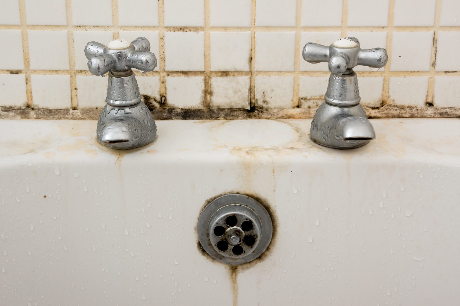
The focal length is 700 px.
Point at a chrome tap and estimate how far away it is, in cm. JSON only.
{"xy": [342, 93], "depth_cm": 61.5}
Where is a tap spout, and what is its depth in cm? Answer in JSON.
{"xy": [355, 129], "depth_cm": 58.3}
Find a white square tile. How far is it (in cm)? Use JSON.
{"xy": [411, 51], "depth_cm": 68.7}
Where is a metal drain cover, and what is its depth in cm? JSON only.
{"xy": [235, 228], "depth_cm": 61.6}
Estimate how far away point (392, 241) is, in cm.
62.4
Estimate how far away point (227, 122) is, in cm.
69.5
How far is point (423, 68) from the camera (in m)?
0.693
